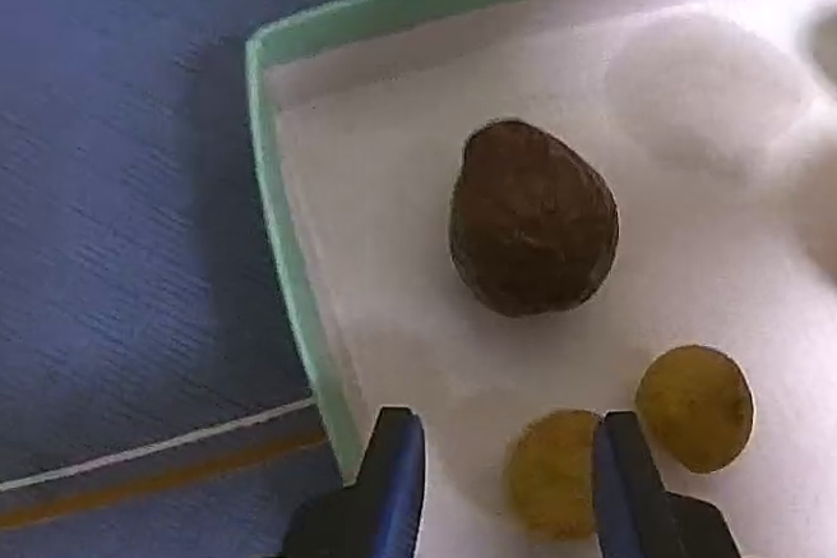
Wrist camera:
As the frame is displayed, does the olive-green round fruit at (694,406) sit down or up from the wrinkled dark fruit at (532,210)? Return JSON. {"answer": "down"}
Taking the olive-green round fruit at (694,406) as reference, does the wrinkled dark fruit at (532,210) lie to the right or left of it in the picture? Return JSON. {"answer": "left"}
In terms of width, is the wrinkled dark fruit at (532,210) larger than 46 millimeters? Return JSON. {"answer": false}
